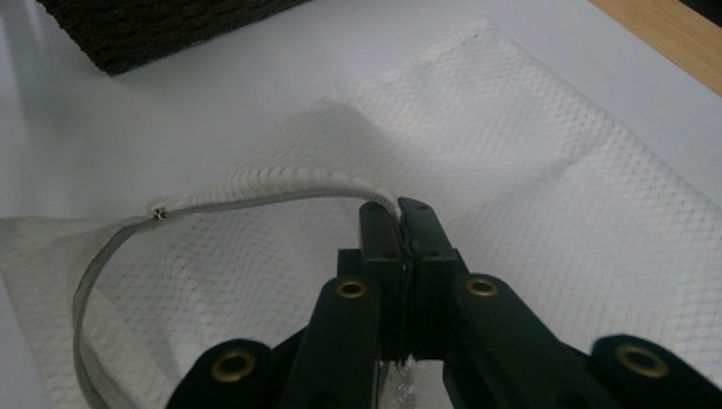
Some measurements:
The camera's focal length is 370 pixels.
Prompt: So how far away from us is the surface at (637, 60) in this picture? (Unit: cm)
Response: I'd say 29.0 centimetres.

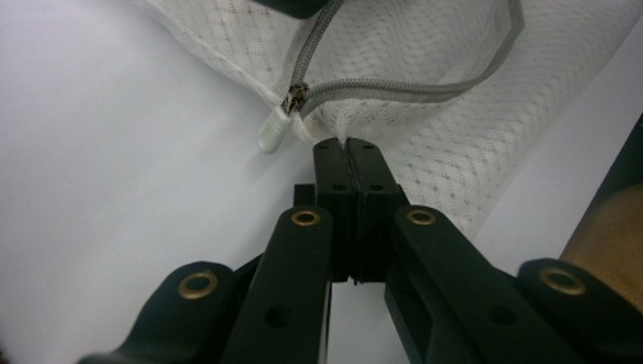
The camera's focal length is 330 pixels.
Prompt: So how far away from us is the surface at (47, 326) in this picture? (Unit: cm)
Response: I'd say 11.6 centimetres.

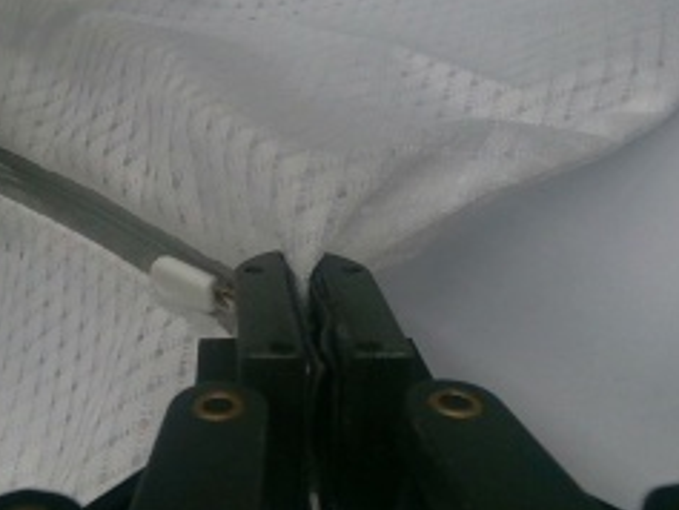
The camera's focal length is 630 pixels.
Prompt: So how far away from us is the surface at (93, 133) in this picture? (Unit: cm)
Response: I'd say 16.8 centimetres.

